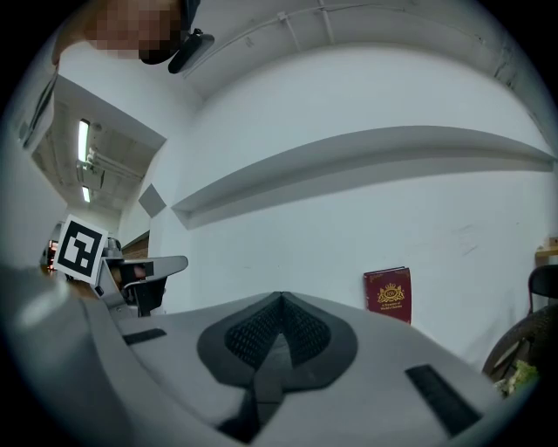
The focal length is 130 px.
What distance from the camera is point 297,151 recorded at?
0.484 meters

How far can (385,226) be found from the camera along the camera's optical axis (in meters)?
0.428

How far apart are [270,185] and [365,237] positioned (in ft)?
1.642

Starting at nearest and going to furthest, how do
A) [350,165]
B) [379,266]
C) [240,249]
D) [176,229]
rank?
[379,266] < [350,165] < [240,249] < [176,229]

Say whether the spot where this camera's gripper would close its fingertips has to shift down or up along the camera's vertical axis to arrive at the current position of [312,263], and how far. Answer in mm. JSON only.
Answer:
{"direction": "down", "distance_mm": 98}

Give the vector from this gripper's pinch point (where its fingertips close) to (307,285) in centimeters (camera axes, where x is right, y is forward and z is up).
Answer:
(11.4, 39.4, -18.7)

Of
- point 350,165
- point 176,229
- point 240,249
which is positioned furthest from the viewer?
point 176,229

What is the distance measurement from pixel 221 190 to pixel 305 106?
62.2 centimetres

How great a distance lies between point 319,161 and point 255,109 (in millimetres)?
538

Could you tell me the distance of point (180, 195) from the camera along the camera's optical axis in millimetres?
752

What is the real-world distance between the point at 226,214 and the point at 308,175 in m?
0.509

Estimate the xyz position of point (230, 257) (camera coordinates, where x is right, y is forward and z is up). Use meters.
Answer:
(-0.271, 0.674, -0.174)

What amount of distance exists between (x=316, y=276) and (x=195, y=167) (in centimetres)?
95.0

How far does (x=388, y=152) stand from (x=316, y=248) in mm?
561

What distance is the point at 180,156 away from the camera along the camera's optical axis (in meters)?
0.894

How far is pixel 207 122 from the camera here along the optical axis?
2.863ft

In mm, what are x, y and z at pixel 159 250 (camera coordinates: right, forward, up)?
(-814, 694, -163)

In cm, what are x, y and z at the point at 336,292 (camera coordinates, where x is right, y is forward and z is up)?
(21.6, 45.2, -25.4)

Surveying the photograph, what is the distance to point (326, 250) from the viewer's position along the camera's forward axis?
1.646 ft

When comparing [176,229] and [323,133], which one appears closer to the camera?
[323,133]

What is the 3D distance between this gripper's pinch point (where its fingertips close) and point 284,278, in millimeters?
469

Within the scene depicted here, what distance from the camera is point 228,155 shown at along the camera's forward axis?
611 mm

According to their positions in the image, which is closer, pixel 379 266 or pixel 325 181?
pixel 379 266

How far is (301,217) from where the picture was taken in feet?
1.863

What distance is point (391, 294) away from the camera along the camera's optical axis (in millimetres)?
334

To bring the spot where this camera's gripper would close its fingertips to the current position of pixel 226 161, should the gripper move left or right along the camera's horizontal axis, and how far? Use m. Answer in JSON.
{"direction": "left", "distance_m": 0.273}
